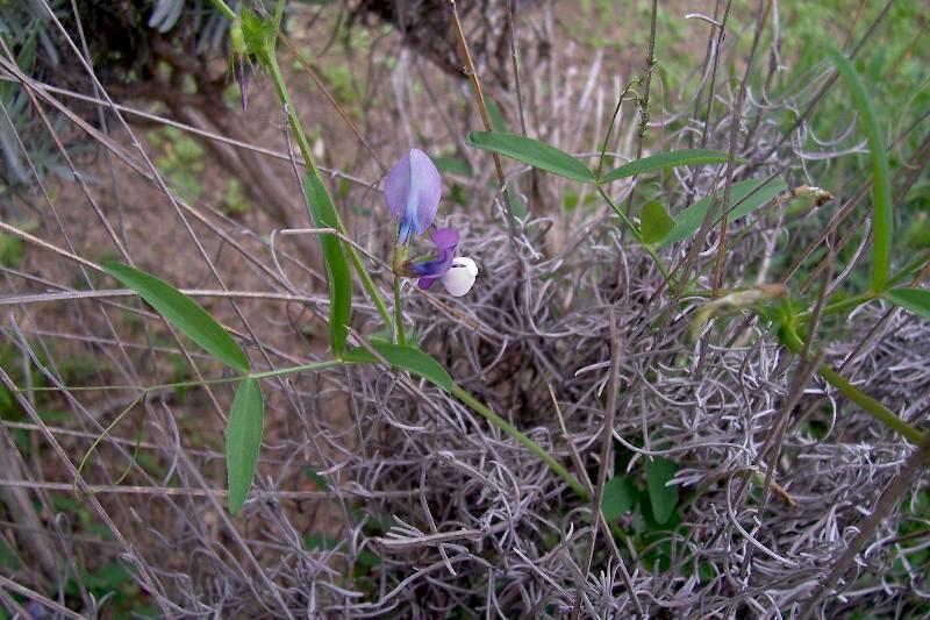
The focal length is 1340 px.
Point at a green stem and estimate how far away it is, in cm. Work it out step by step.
Position in the image: (315, 170)
Endpoints: (266, 51), (387, 323)
Span in pixels = sqrt((387 - 266)^2 + (323 - 51)^2) = 298 px
Physical span ≈ 4.2 cm
Distance = focal length * physical span / span in pixels = 1340 * 4.2 / 298 = 18.9 cm
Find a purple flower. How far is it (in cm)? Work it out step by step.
Position in the image: (413, 194)
Endpoints: (409, 242), (415, 149)
Span in pixels = sqrt((415 - 409)^2 + (242 - 149)^2) = 93 px
Physical span ≈ 1.4 cm
Distance = focal length * physical span / span in pixels = 1340 * 1.4 / 93 = 20.2 cm
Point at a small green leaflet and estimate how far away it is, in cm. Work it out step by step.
Position in the image: (878, 168)
Endpoints: (841, 51), (885, 286)
Span in pixels = sqrt((885 - 841)^2 + (286 - 51)^2) = 239 px
Physical span ≈ 3.1 cm
Distance = focal length * physical span / span in pixels = 1340 * 3.1 / 239 = 17.4 cm
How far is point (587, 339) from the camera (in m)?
0.24
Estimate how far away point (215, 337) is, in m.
0.20
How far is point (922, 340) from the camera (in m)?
0.24
